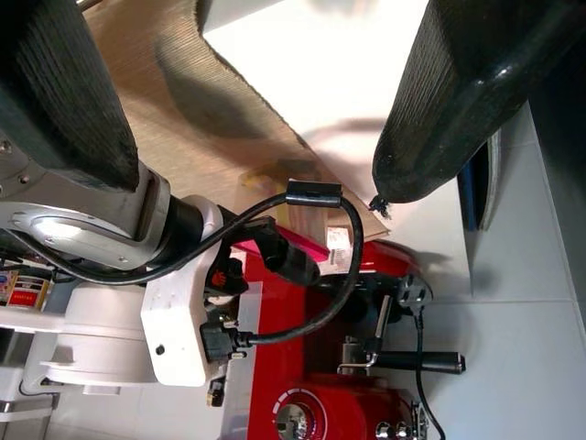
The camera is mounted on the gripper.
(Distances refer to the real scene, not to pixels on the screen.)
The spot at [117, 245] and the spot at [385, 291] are 42.5 centimeters apart.
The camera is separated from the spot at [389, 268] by 46.7 centimeters.
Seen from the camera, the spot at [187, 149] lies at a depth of 29.0 centimeters.
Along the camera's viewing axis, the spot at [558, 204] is 52.3 centimeters out.
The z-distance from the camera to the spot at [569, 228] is 48.9 centimeters.
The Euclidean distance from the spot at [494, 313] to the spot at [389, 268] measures 22.8 centimeters.
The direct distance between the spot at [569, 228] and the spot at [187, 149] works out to 49.6 centimeters.
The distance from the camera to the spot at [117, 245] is 18.5 centimeters.
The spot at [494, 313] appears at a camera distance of 56.5 centimeters.
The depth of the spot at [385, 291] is 53.4 centimeters.
